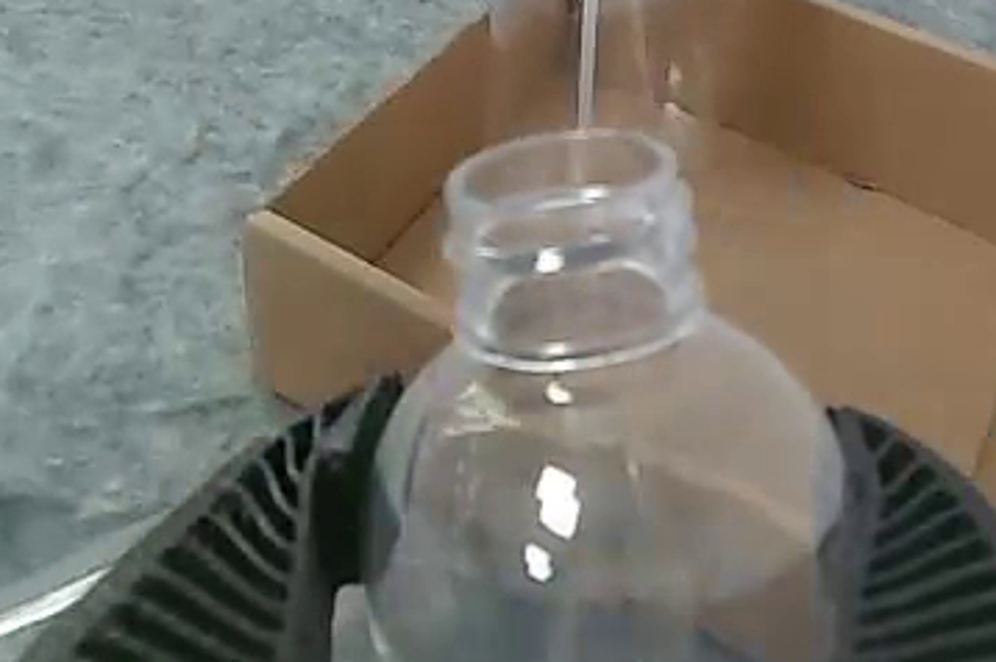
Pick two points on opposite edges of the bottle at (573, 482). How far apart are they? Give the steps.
Real span ≈ 4.1 cm
Edge pixels: (374, 482), (841, 482)
Apparent span = 841 − 374 = 467 px
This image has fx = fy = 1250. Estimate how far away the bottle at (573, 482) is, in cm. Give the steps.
Distance from the camera = focal length × real span ÷ apparent span = 1250 × 4.1 ÷ 467 = 11.0 cm
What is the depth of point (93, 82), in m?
0.363
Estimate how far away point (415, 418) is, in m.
0.114
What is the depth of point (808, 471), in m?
0.109
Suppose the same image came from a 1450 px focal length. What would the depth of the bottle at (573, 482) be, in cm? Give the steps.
Distance from the camera = focal length × real span ÷ apparent span = 1450 × 4.1 ÷ 467 = 12.7 cm
